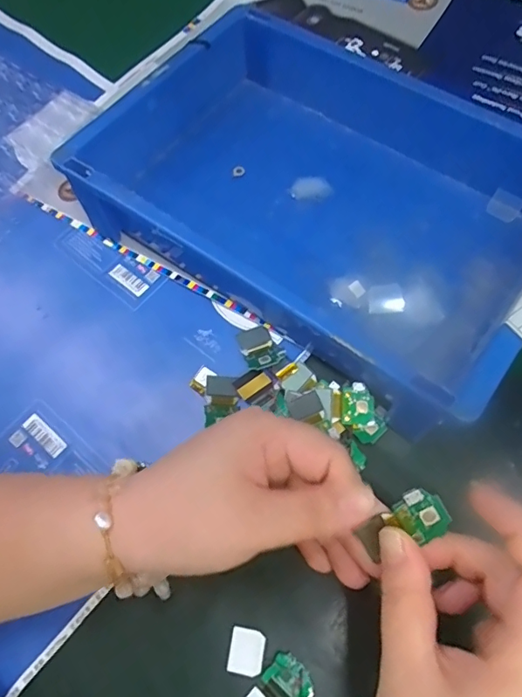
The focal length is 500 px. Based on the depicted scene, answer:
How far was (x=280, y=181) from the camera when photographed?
15.07 inches

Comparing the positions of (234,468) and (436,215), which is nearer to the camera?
(234,468)

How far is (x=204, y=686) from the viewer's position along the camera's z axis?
26.8 cm

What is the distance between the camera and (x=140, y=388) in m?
0.337

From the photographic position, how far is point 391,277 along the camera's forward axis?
0.341 metres

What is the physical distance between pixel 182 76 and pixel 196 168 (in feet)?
0.215

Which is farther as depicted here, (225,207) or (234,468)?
(225,207)

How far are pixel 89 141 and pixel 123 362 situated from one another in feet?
0.492

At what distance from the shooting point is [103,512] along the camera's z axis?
229mm

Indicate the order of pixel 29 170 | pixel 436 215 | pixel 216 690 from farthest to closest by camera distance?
pixel 29 170 → pixel 436 215 → pixel 216 690

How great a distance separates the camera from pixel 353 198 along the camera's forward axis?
377mm

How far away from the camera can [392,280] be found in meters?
0.340

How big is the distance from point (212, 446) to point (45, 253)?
233 millimetres

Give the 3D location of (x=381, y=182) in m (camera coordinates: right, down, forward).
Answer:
(0.091, -0.125, 0.381)

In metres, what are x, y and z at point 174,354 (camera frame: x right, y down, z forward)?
(-0.059, 0.004, 0.343)

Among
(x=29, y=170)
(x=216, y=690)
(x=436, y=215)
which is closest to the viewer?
(x=216, y=690)

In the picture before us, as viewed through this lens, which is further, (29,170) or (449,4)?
(449,4)

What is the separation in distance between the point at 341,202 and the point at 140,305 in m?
0.167

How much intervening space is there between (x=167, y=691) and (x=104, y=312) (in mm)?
236

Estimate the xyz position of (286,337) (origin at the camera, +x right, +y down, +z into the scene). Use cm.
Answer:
(1.7, -0.7, 33.9)

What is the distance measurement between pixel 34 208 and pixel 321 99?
0.811 ft

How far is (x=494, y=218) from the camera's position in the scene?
0.368 metres

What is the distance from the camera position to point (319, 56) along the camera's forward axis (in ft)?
1.287
